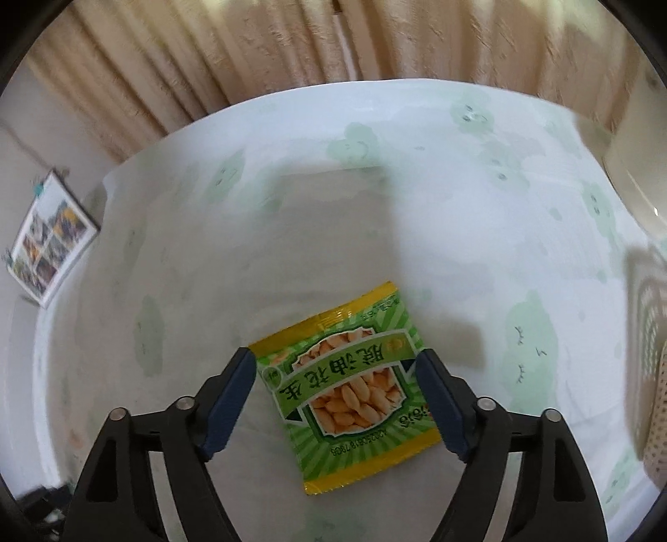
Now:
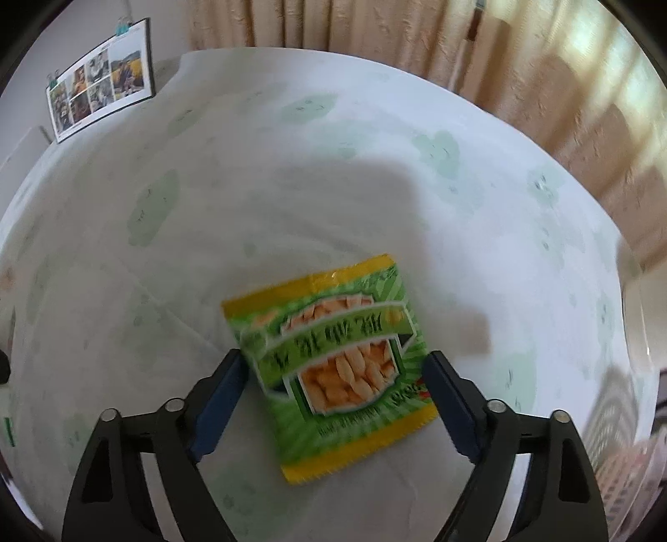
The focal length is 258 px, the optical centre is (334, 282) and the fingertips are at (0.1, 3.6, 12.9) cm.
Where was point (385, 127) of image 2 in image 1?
[298, 155]
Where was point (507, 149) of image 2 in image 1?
[419, 101]
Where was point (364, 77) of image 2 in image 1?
[256, 117]
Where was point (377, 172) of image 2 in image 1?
[306, 208]
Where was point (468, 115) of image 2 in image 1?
[367, 93]
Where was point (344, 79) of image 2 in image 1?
[242, 130]
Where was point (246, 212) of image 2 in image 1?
[219, 309]
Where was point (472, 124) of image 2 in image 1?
[376, 99]
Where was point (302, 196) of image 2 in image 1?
[254, 271]
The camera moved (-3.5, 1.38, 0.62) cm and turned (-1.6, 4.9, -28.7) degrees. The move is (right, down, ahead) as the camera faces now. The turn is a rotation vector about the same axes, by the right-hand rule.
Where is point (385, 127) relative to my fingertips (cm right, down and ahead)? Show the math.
Same point in image 1: (298, 155)
Lens distortion: too large to triangulate
Depth by eye ≈ 19.1 cm
Right of the camera ≈ 4.4 cm
Down from the camera ≈ -13.5 cm
Offset = (right, down, depth) − fingertips = (4.4, -13.5, 19.1) − (0.1, 3.6, 12.9) = (4.3, -17.1, 6.2) cm
Would closing now pinch that exact spot? no
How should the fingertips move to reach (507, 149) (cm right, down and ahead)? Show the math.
Same point in image 1: (419, 101)
Lens distortion: too large to triangulate
Depth by eye ≈ 18.7 cm
Right of the camera ≈ 17.2 cm
Down from the camera ≈ -13.3 cm
Offset = (right, down, depth) − fingertips = (17.2, -13.3, 18.7) − (0.1, 3.6, 12.9) = (17.1, -16.9, 5.8) cm
Would closing now pinch that exact spot? no
